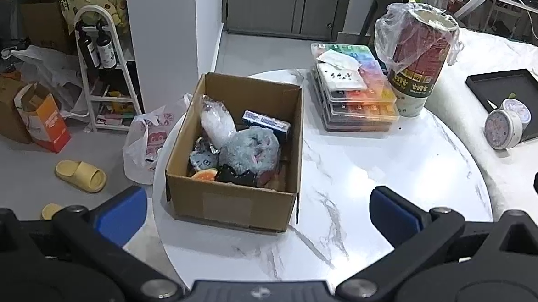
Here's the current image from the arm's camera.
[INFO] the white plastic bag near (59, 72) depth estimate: 131.0 centimeters
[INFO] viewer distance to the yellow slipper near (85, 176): 121.2 centimeters
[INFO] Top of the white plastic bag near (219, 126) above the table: 9.0 centimeters
